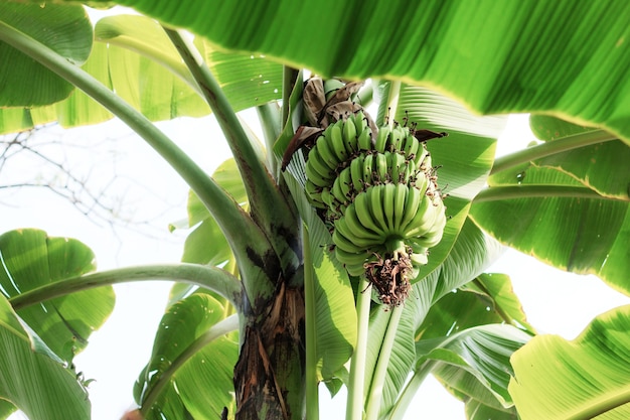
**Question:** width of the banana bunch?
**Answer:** 0.32 m

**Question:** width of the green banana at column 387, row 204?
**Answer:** 0.03 m

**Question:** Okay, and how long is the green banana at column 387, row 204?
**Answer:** 0.13 m

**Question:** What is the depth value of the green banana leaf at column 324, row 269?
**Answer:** 2.72 m

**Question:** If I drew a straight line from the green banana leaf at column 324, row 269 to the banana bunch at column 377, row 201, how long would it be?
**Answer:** 0.44 m

